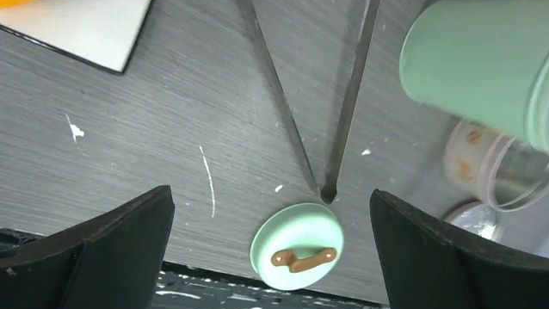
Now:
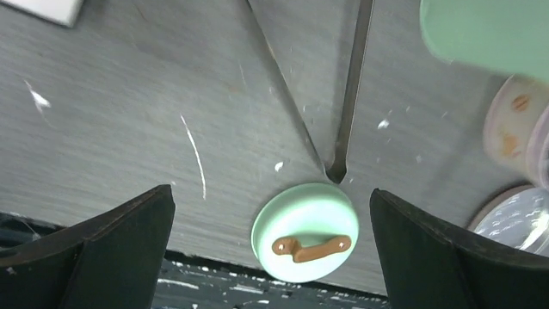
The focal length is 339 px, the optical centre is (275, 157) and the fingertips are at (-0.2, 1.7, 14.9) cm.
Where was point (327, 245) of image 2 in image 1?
[317, 257]
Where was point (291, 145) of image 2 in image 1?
[290, 171]
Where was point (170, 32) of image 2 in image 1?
[197, 75]
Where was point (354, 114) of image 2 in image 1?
[347, 143]
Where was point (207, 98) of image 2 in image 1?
[223, 131]
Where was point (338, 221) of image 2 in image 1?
[327, 235]
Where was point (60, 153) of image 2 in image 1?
[89, 178]
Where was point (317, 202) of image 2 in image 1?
[310, 219]
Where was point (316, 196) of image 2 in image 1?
[309, 214]
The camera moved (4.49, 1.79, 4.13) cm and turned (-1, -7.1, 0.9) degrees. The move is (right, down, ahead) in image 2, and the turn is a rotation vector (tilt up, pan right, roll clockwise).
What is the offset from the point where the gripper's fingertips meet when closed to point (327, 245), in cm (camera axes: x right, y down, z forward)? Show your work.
Same point in image 1: (317, 257)
Lens distortion: small
Corrected for the turn = (317, 257) rotated by (1, 7.1, -0.9) degrees = (362, 252)
Parallax in x = 362 - 327 = 35 px
Pixels from centre = 362 - 275 = 87 px
Depth = (focal length · move right - pixels from centre · move ahead) / parallax = (339 · 4.49 - 87 · 4.13) / 35 = (1522.11 - 359.31) / 35 = 1162.8 / 35 = 33.2 cm
Right of the camera = (x - centre x) · depth / focal length = (327 - 275) · 33.2 / 339 = 5.1 cm
Down from the camera = (y - centre y) · depth / focal length = (245 - 157) · 33.2 / 339 = 8.6 cm
Offset = (right, down, depth) - fingertips = (5.1, 8.6, 33.2) - (-0.2, 1.7, 14.9) = (5.3, 6.9, 18.3) cm
Between the fingers? no
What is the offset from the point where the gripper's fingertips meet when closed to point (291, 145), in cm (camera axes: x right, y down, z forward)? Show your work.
Same point in image 1: (290, 171)
Lens distortion: small
Corrected for the turn = (290, 171) rotated by (1, 7.1, -0.9) degrees = (333, 165)
Parallax in x = 333 - 291 = 42 px
Pixels from centre = 333 - 275 = 58 px
Depth = (focal length · move right - pixels from centre · move ahead) / parallax = (339 · 4.49 - 58 · 4.13) / 42 = (1522.11 - 239.54) / 42 = 1282.57 / 42 = 30.5 cm
Right of the camera = (x - centre x) · depth / focal length = (291 - 275) · 30.5 / 339 = 1.4 cm
Down from the camera = (y - centre y) · depth / focal length = (145 - 157) · 30.5 / 339 = -1.1 cm
Offset = (right, down, depth) - fingertips = (1.4, -1.1, 30.5) - (-0.2, 1.7, 14.9) = (1.6, -2.8, 15.6) cm
Between the fingers? no
